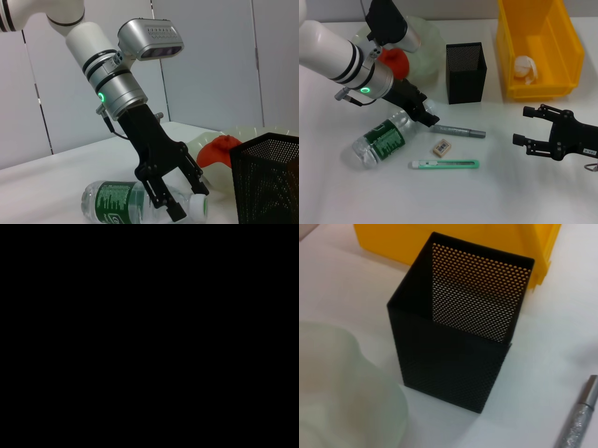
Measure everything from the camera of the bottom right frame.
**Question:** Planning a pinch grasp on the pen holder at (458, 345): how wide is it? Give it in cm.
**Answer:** Roughly 7.0cm

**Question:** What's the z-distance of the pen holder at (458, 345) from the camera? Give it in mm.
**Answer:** Roughly 163mm

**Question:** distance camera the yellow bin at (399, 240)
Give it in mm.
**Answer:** Roughly 298mm

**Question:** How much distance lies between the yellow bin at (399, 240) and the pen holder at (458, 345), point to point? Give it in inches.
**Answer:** Roughly 7.1in

